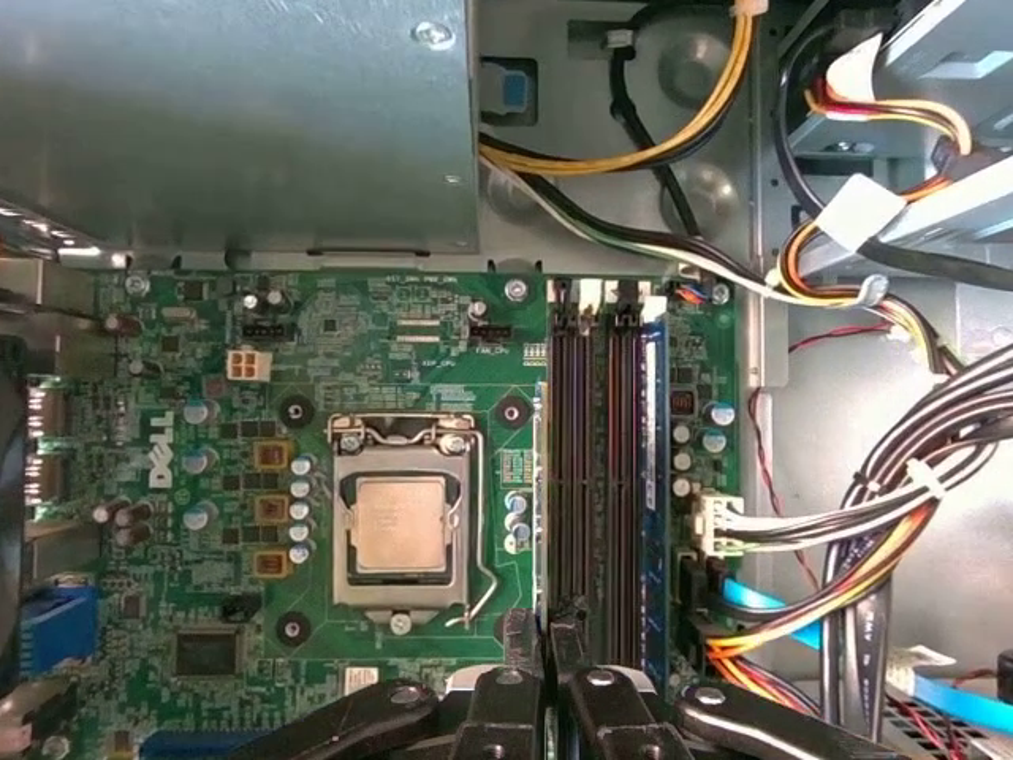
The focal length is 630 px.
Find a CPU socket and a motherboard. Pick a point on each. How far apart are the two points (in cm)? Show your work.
CPU socket: at (402, 466), depth ≈ 21.5 cm
Motherboard: at (325, 471), depth ≈ 21.7 cm
Difference in the image plane ≈ 2.7 cm
Depth difference = 21.7 - 21.5 = 0.2 cm
Distance = sqrt(difference in the image plane^2 + depth difference^2) = sqrt(2.7^2 + 0.2^2) = 2.7 cm
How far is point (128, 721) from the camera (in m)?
0.21
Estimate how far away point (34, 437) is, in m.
0.21
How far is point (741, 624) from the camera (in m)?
0.19
